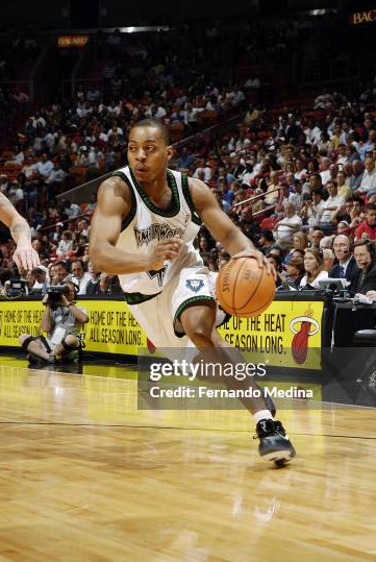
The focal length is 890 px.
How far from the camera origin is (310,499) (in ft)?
12.1

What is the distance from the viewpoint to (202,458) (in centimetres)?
472

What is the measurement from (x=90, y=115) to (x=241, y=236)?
20.0 m

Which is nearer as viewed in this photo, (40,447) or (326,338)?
(40,447)

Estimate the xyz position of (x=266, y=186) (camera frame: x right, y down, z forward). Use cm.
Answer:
(133, -162, 1522)

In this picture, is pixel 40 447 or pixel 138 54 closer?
pixel 40 447

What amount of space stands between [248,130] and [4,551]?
17.6m

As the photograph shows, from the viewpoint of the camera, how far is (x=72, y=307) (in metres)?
11.6

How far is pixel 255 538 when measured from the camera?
303cm

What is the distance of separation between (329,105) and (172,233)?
14.4m

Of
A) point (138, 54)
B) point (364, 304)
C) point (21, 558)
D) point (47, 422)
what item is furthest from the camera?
point (138, 54)

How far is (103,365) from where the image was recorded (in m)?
11.6

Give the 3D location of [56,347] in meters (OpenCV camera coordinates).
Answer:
(-1.74, 0.89, 11.88)

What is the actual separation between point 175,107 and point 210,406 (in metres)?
16.7

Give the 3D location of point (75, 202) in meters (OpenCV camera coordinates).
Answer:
(-2.70, -1.88, 21.46)

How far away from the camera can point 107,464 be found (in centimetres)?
457

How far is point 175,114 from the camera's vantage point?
22.8m

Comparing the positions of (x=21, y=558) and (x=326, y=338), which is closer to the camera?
(x=21, y=558)

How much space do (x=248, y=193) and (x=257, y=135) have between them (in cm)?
429

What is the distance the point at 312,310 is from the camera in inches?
352

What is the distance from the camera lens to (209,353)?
470 centimetres

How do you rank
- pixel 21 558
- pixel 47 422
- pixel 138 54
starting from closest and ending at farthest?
1. pixel 21 558
2. pixel 47 422
3. pixel 138 54

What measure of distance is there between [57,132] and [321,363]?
1625 centimetres
